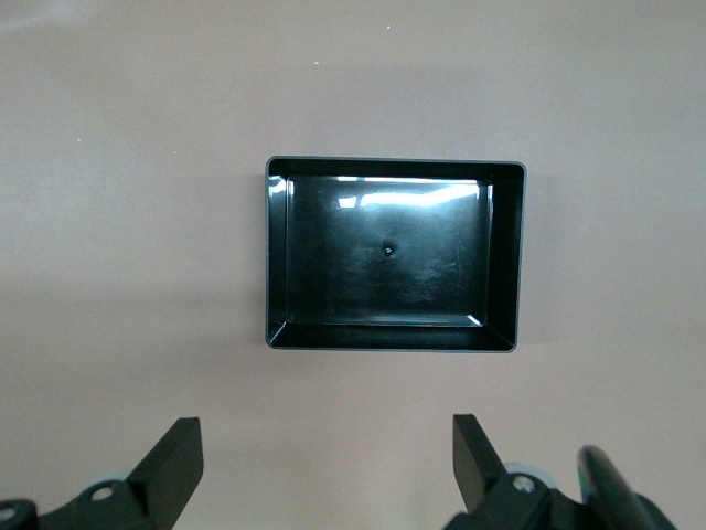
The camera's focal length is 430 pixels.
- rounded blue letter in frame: nope
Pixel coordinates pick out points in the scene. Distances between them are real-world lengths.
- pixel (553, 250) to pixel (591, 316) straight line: 11.8 cm
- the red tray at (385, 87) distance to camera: not in the image
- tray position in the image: (502, 256)
